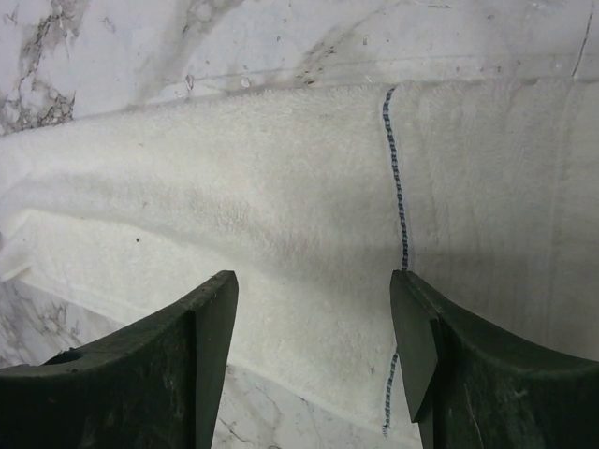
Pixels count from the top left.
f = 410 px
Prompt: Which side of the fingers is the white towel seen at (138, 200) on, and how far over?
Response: Taken left-right from the claw, the white towel is located 11.6cm to the left.

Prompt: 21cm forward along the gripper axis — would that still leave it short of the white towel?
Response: no

